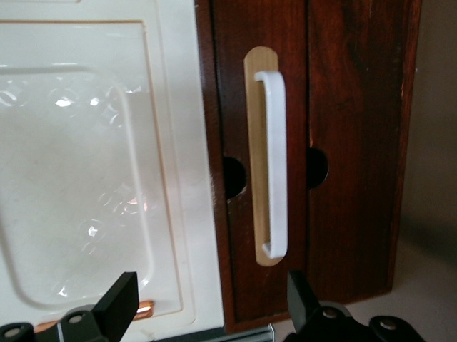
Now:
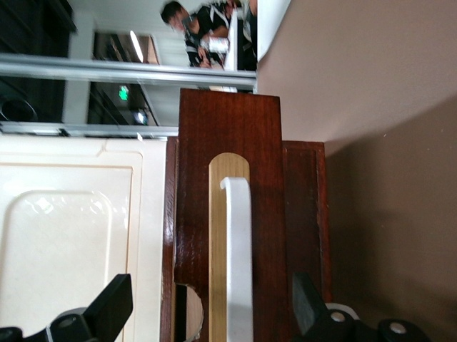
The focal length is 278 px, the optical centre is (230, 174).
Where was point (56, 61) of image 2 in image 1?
out of view
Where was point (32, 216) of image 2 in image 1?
[2, 112]
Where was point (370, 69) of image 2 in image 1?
out of view
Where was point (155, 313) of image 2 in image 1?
[205, 219]
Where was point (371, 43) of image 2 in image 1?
out of view
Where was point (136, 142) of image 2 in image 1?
out of view
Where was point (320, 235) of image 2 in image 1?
[401, 110]
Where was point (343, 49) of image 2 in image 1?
out of view
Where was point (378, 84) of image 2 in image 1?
out of view
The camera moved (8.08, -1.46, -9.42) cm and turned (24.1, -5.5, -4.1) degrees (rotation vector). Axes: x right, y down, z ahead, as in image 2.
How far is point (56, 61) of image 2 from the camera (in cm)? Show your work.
Same point in image 1: out of view, so can't triangulate
Depth ≈ 85.0 cm
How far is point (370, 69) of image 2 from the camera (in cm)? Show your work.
Same point in image 1: out of view, so can't triangulate
Depth ≈ 26.3 cm
